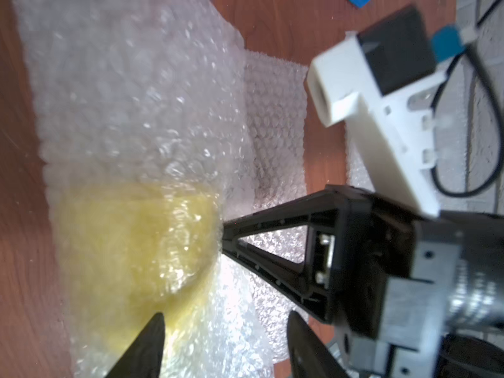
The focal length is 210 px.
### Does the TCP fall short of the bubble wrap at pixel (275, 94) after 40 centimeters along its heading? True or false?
false

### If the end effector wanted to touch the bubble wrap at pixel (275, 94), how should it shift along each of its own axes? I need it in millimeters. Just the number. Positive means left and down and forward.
(-46, -75, 166)

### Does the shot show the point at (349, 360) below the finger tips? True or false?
true

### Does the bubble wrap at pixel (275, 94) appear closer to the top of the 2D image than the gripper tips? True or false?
true

